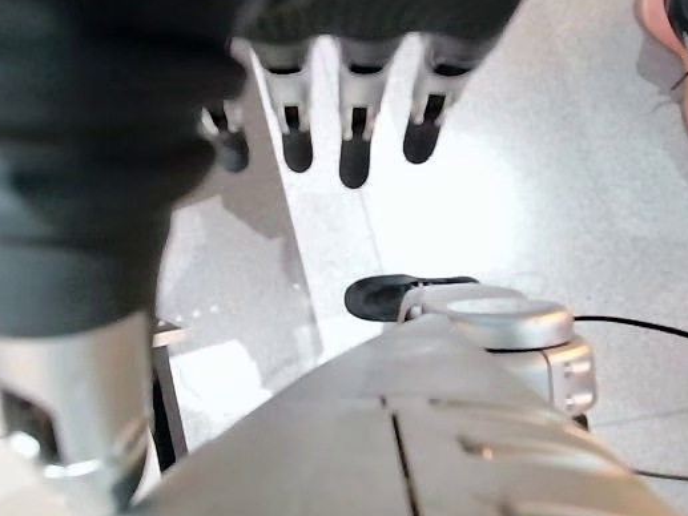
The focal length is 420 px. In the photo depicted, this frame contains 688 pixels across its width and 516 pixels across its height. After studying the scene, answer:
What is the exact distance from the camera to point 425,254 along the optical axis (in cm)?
62.4

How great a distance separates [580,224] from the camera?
1.957ft

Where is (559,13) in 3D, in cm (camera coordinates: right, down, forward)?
(28.6, -32.7, 60.9)

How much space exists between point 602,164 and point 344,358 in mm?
583

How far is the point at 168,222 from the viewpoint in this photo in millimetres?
65

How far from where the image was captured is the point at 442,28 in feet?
0.312

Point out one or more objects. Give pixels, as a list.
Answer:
- pale floor [559, 196]

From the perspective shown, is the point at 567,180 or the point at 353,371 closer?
the point at 353,371

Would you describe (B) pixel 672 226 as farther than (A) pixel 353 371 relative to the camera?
Yes

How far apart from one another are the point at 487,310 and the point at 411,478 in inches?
8.28

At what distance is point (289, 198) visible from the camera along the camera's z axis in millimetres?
663

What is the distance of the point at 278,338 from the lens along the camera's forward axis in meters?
0.660

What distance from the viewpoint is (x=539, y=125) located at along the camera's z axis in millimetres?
609

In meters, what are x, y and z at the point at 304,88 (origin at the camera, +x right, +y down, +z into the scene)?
(-0.015, -0.061, 0.154)

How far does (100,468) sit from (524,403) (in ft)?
0.277

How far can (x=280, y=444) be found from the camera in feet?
0.244

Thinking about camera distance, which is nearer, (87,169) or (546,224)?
(87,169)

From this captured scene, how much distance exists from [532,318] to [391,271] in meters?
0.396
